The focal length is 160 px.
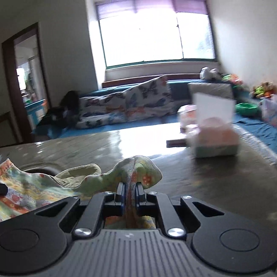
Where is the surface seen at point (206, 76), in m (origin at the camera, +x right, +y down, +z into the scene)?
(0.943, -0.857, 1.914)

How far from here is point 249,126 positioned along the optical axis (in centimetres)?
118.3

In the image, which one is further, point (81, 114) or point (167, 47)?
point (167, 47)

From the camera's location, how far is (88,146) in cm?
48.3

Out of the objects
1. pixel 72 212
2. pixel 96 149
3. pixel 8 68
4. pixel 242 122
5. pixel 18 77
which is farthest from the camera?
pixel 18 77

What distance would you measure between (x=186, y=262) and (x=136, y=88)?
6.276 ft

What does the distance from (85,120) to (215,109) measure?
163.0 centimetres

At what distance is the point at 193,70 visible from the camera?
8.141 ft

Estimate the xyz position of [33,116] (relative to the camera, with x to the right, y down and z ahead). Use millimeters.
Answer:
(-2247, -515, 2843)

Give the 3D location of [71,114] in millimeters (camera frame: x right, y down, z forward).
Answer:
(-791, -290, 1740)

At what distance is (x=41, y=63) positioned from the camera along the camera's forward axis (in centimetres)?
183.3

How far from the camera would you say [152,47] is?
2.476m

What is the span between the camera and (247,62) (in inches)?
64.05

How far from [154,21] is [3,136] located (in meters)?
3.527

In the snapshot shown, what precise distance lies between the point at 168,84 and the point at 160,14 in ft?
5.266

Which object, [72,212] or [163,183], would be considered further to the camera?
[163,183]

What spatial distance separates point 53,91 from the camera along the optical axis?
2.015m

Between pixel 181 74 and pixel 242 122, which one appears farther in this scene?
pixel 181 74

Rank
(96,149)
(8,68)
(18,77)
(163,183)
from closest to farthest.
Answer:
(163,183), (96,149), (8,68), (18,77)

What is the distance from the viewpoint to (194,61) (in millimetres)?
2442

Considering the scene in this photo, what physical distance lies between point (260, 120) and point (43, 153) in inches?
71.25

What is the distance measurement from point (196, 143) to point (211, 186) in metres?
0.104

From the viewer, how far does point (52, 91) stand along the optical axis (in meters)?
2.017
